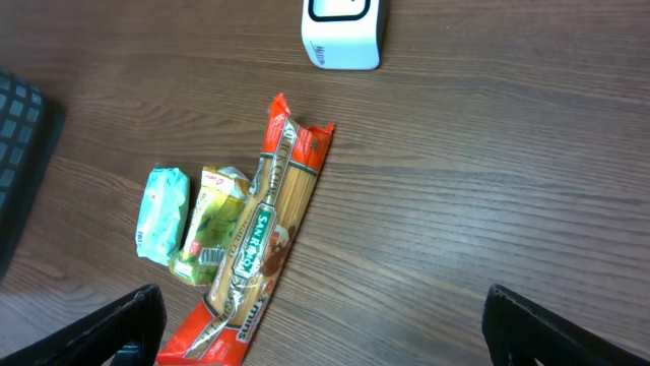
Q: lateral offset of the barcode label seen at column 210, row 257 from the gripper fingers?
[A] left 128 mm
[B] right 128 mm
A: A
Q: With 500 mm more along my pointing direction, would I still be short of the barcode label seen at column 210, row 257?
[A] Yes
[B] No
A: B
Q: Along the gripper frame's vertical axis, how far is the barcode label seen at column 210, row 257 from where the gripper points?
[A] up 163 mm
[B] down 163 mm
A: B
